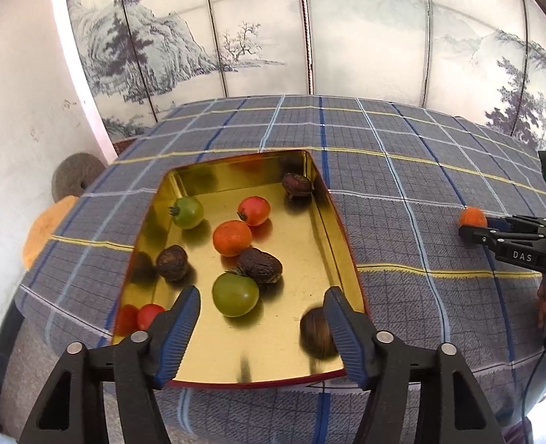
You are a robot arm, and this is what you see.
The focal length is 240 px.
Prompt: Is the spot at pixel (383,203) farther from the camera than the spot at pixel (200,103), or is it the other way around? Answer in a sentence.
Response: It would be the spot at pixel (200,103).

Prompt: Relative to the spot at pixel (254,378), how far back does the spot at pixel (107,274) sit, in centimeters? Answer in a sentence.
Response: That's about 7cm.

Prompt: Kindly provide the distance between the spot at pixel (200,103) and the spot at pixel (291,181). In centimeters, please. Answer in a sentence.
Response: They're about 55cm apart.

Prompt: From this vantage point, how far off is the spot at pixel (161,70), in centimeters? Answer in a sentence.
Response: It's 101cm away.

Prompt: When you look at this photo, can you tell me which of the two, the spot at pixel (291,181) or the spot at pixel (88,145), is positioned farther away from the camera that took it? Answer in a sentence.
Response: The spot at pixel (88,145) lies farther out.

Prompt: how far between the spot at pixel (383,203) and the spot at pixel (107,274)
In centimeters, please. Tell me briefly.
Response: Roughly 34cm.

